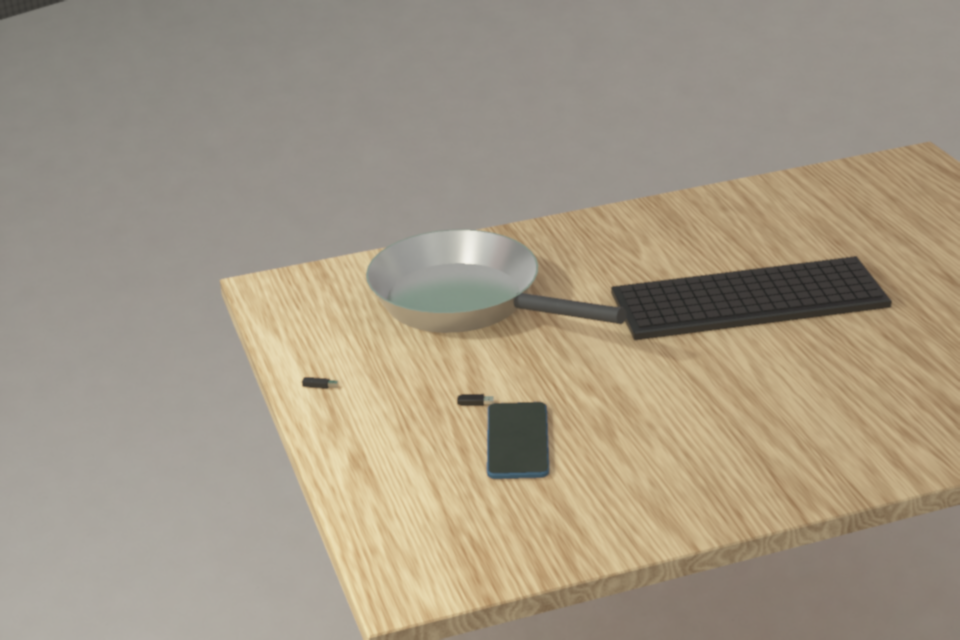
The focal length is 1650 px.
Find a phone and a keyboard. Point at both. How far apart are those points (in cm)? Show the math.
Phone: pixel (517, 440), depth ≈ 198.7 cm
Keyboard: pixel (749, 297), depth ≈ 224.0 cm
Offset across the image ≈ 36.6 cm
Depth offset = 224.0 − 198.7 = 25.3 cm
Straight-line distance = √(offset across the image² + depth offset²) = √(36.6² + 25.3²) = 44.5 cm
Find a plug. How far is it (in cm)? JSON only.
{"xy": [319, 383], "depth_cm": 211.6}
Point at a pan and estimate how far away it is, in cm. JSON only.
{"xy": [466, 282], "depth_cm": 233.7}
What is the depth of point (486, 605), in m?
1.742
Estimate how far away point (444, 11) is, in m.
5.134
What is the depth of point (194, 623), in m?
2.699
